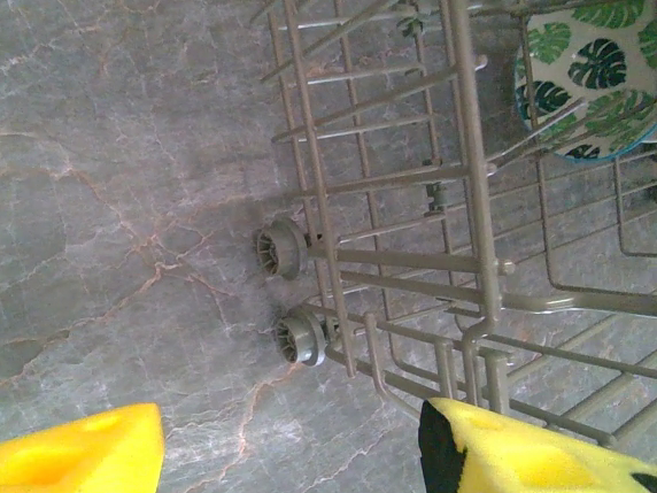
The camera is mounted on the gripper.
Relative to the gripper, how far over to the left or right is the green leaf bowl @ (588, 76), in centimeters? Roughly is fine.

right 22 cm

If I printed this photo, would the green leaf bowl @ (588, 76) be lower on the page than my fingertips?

nope

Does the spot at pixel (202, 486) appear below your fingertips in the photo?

yep

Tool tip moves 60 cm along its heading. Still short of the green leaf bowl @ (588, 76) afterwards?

nope

